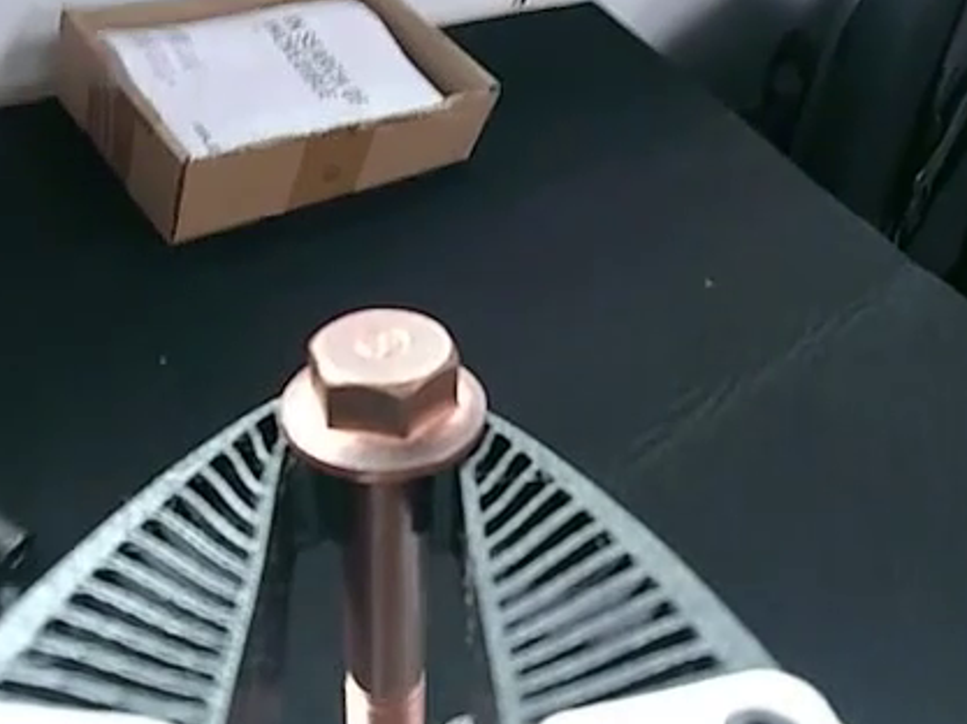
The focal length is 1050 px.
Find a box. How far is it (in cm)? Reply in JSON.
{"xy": [200, 196], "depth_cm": 44.8}
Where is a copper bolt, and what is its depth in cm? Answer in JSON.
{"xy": [381, 409], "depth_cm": 10.8}
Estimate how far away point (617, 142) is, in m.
0.676
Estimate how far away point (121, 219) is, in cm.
46.6
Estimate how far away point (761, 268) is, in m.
0.635
